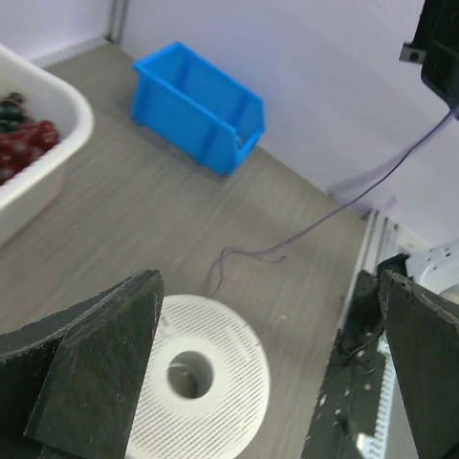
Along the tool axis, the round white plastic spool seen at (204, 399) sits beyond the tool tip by 1.7 inches.
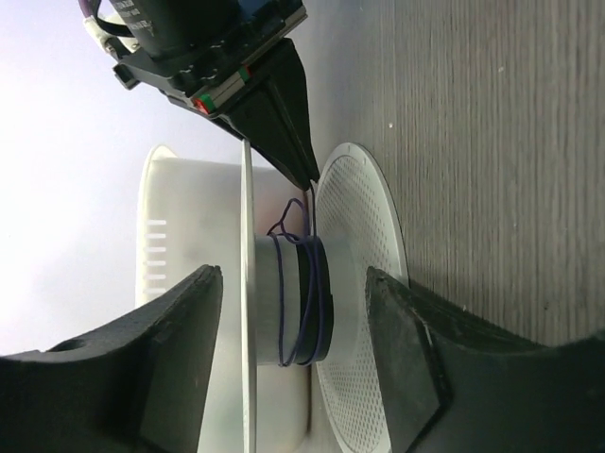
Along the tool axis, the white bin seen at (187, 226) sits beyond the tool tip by 5.0 inches.
